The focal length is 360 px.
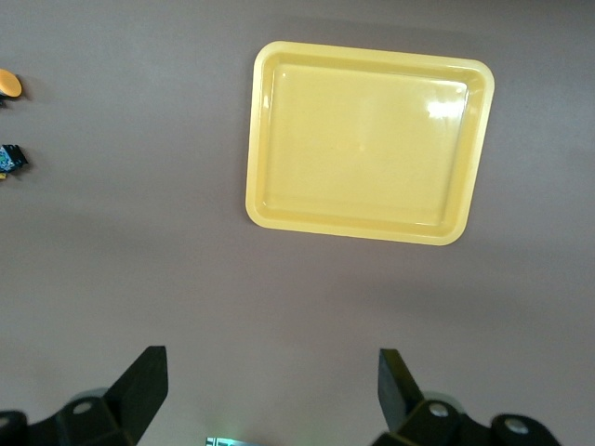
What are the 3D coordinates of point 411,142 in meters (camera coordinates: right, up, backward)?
(0.168, 0.123, -0.540)

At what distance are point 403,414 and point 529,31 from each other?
58.3 cm

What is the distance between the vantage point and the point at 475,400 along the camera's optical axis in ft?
2.084

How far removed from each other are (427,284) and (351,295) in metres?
0.124

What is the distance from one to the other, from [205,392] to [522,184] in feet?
2.105

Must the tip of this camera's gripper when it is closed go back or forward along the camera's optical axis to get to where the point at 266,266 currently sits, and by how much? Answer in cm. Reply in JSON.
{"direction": "forward", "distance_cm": 43.0}

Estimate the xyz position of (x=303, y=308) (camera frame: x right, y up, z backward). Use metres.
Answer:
(0.006, -0.141, -0.608)

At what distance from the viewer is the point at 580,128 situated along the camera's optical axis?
1.720 feet

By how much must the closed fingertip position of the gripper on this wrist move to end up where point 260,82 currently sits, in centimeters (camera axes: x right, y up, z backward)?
(-4.4, 26.0, -34.0)

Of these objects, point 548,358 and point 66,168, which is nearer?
point 66,168

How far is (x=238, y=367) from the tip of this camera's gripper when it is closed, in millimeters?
526

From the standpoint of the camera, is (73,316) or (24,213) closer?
(24,213)

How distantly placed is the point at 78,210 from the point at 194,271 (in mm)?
214

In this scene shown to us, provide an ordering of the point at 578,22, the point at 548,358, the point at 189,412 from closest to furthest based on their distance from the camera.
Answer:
the point at 578,22
the point at 548,358
the point at 189,412

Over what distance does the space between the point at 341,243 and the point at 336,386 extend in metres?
0.268

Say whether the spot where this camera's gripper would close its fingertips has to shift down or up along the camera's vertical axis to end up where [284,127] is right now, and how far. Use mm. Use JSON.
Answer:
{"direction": "up", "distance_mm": 206}

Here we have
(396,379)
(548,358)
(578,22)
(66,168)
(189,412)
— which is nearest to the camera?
(396,379)

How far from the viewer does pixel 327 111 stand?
53.5 cm

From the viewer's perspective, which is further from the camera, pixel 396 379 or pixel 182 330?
pixel 182 330

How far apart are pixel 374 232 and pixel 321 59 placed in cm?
26.2

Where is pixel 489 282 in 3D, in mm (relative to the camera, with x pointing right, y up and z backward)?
(309, -94, -583)

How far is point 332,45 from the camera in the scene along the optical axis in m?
0.512

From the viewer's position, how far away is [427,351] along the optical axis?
617 millimetres

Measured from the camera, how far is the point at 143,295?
0.616 m

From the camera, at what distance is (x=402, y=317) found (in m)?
0.604

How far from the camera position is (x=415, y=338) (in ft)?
2.009

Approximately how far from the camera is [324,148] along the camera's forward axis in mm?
547
